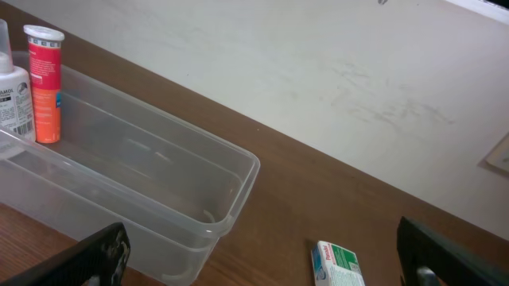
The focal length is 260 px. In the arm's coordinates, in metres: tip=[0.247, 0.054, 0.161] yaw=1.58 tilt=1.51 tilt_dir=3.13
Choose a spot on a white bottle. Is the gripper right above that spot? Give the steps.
White bottle: pixel (17, 110)
Going straight down, the gripper lands: below the picture
Offset right in the picture ≈ -0.229 m
Offset up in the picture ≈ 0.189 m
Picture right, in the arm's axes = (cos(yaw), sin(yaw)) = (cos(1.58), sin(1.58)) = (-0.009, 1.000)
Picture up, in the arm's axes = (-sin(yaw), cos(yaw)) = (-1.000, -0.009)
Move = offset right × picture right + offset up × picture up = -0.229 × (-0.009, 1.000) + 0.189 × (-1.000, -0.009) = (-0.187, -0.231) m
Target = tip + move = (0.247, 0.054) + (-0.187, -0.231) = (0.060, -0.177) m
Distance to move = √((-0.187)² + (-0.231)²) = 0.297 m
Lined up (within 0.02 m)? 0.297 ≥ 0.02, so no
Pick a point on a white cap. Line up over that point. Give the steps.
White cap: pixel (40, 32)
Going straight down, the gripper lands: below the picture
Offset right in the picture ≈ -0.229 m
Offset up in the picture ≈ 0.225 m
Picture right, in the arm's axes = (cos(yaw), sin(yaw)) = (cos(1.58), sin(1.58)) = (-0.009, 1.000)
Picture up, in the arm's axes = (-sin(yaw), cos(yaw)) = (-1.000, -0.009)
Move = offset right × picture right + offset up × picture up = -0.229 × (-0.009, 1.000) + 0.225 × (-1.000, -0.009) = (-0.223, -0.231) m
Target = tip + move = (0.247, 0.054) + (-0.223, -0.231) = (0.024, -0.177) m
Distance to move = √((-0.223)² + (-0.231)²) = 0.321 m
Already lined up (within 0.02 m)? 0.321 ≥ 0.02, so no
